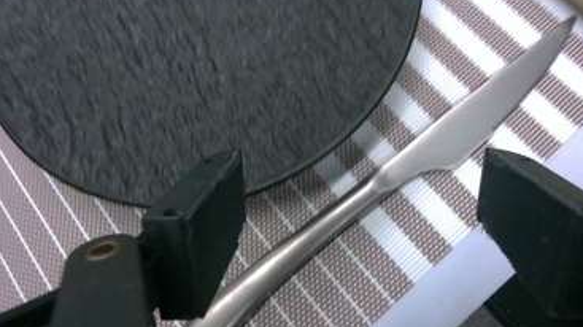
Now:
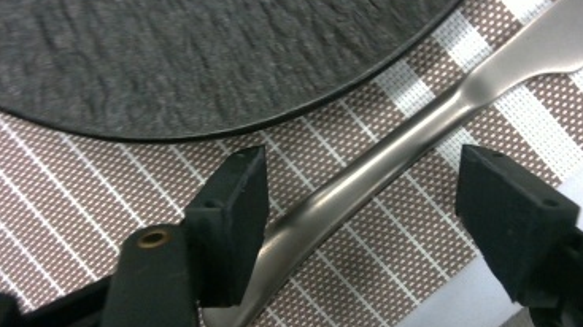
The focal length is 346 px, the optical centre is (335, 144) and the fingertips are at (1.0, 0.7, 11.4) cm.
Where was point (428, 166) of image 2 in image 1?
[354, 234]
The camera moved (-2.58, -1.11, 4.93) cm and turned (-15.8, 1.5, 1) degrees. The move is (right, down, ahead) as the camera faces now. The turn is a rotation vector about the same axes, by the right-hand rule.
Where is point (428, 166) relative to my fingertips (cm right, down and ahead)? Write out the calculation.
Match in image 1: (354, 234)
Lens distortion: small
Corrected for the turn = (354, 234) rotated by (15.8, -1.5, -1) degrees = (345, 136)
Parallax in x = 345 - 428 = -83 px
Pixels from centre = 345 - 335 = 10 px
Depth = (focal length * move right - pixels from centre * move ahead) / parallax = (346 * (-2.58) - 10 * 4.93) / (-83) = (-892.68 - 49.3) / (-83) = -941.98 / (-83) = 11.3 cm
Right of the camera = (x - centre x) * depth / focal length = (428 - 335) * 11.3 / 346 = 3.0 cm
Down from the camera = (y - centre y) * depth / focal length = (166 - 144) * 11.3 / 346 = 0.7 cm
From the fingertips = (right, down, depth) - fingertips = (3.0, 0.7, 11.3) - (1.0, 0.7, 11.4) = (2.0, 0.0, -0.1) cm
Between the fingers? maybe
